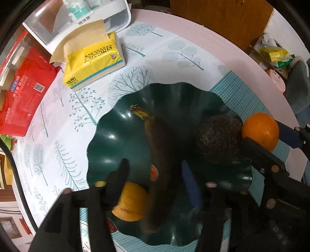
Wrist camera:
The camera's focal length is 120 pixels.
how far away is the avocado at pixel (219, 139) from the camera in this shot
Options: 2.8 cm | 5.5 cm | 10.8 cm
10.8 cm
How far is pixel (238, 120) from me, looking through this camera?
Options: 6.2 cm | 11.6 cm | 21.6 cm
11.6 cm
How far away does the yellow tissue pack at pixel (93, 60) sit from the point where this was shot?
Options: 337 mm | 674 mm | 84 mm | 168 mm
168 mm
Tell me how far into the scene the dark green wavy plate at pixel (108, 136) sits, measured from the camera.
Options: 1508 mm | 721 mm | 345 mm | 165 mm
165 mm
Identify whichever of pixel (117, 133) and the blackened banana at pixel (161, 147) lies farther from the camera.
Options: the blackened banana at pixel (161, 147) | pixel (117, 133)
pixel (117, 133)
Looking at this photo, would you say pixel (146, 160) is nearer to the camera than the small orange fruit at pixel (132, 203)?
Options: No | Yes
No
